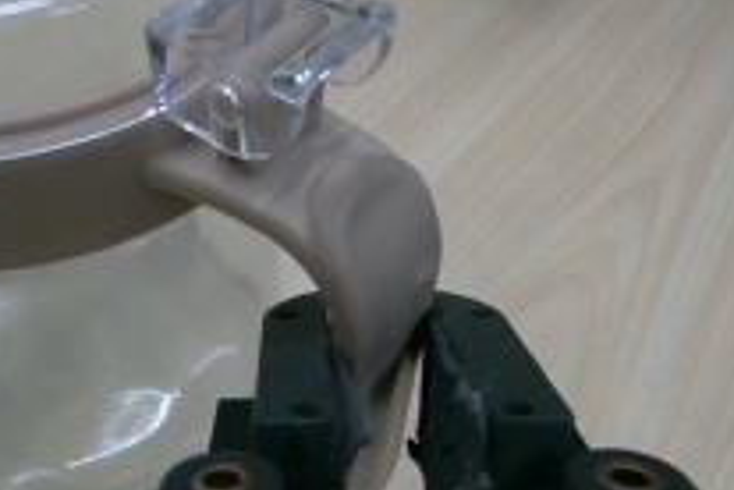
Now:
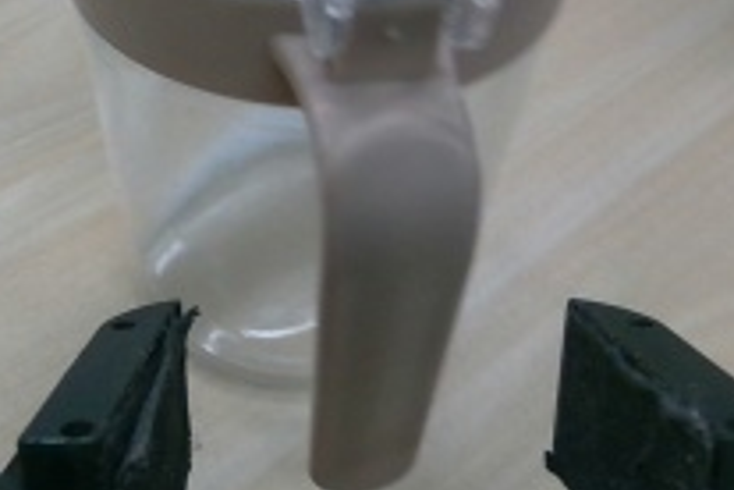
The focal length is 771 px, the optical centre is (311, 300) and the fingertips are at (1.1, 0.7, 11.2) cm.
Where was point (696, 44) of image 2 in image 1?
[444, 64]
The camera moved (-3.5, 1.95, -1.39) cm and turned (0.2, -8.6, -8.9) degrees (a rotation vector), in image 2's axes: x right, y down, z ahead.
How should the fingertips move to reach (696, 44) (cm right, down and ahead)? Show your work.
In image 1: (444, 64)
Lens distortion: small
Without the rotation = (444, 64) rotated by (-0.2, 8.6, 8.9) degrees = (604, 91)
Shift in x = 604 - 696 = -92 px
Pixels from centre = 604 - 311 = 293 px
Depth = (focal length × move right - pixels from centre × move ahead) / shift = (771 × (-3.5) - 293 × (-1.39)) / (-92) = (-2698.5 - (-407.27)) / (-92) = -2291.23 / (-92) = 24.9 cm
Right of the camera ≈ 12.6 cm
Down from the camera ≈ -8.3 cm
From the fingertips = (right, down, depth) - fingertips = (12.6, -8.3, 24.9) - (1.1, 0.7, 11.2) = (11.5, -9.0, 13.7) cm
Between the fingers? no
